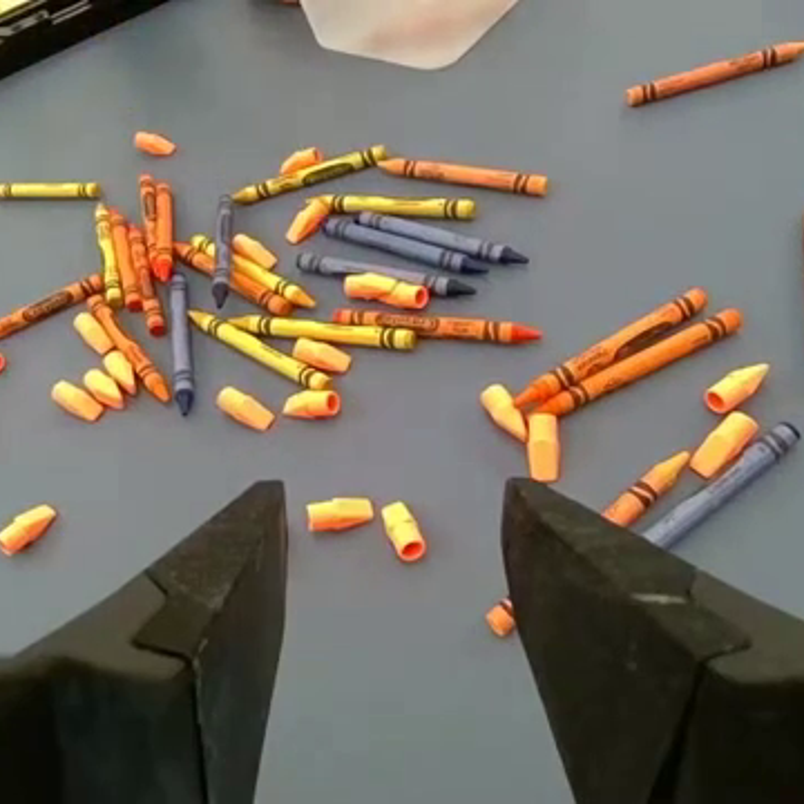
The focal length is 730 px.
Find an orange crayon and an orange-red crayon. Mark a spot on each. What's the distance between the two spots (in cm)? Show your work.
Orange crayon: pixel (787, 52), depth ≈ 36.4 cm
Orange-red crayon: pixel (718, 327), depth ≈ 28.0 cm
Gap in the image plane ≈ 16.9 cm
Depth gap = 36.4 − 28.0 = 8.4 cm
Straight-line distance = √(gap in the image plane² + depth gap²) = √(16.9² + 8.4²) = 18.9 cm
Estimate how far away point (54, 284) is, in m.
0.410
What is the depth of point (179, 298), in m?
0.366
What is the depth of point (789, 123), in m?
0.342
